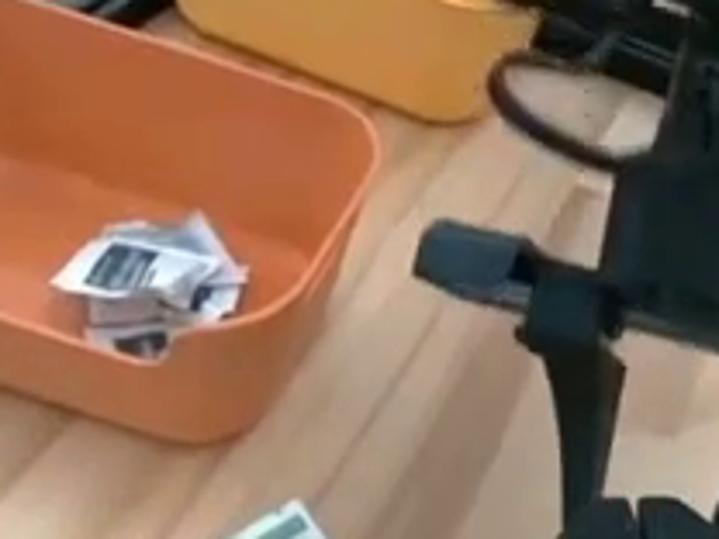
pixel (32,285)/pixel (274,329) farther from lens: pixel (32,285)
direct distance pixel (77,347)–pixel (437,67): 26.0 cm
pixel (77,347) z-depth: 38.8 cm
